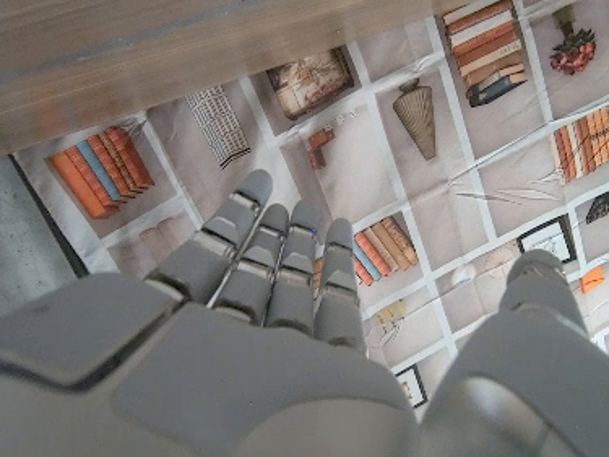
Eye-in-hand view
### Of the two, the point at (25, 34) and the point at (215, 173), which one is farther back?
the point at (215, 173)

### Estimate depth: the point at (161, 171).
25.4 inches

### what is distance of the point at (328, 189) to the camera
25.9 inches

